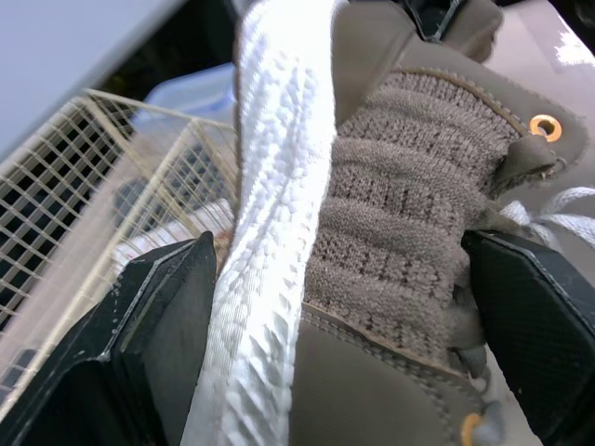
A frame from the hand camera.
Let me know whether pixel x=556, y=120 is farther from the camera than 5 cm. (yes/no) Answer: yes
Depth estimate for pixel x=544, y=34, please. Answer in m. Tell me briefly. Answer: The z-distance from the camera to pixel x=544, y=34 is 0.496 m.
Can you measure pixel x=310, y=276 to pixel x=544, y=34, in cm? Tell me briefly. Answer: The distance of pixel x=310, y=276 from pixel x=544, y=34 is about 58.7 cm.
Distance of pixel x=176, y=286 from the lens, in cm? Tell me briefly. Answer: Pixel x=176, y=286 sits 7.0 cm from the camera.
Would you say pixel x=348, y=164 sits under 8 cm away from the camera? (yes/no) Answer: no
